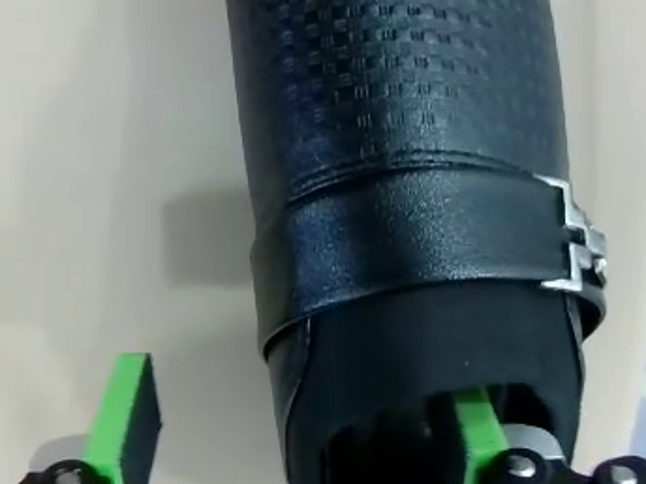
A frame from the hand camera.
Estimate the camera's range to the spot at pixel (2, 464).
=> 9.2 in
Distance between the spot at pixel (92, 207) and the spot at pixel (70, 124) please
=> 1.0 in
How much distance separates the camera from the spot at pixel (34, 53)?
=> 7.1 in
Report the depth value at the spot at pixel (526, 0).
=> 5.5 in
Report the depth value at the spot at pixel (126, 321).
=> 8.4 in
